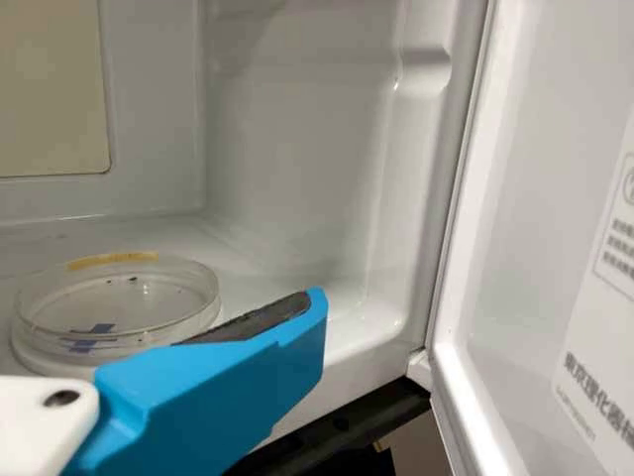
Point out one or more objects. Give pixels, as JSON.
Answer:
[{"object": "white plastic chamber", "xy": [298, 149]}]

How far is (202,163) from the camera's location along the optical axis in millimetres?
375

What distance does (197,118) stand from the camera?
0.363m
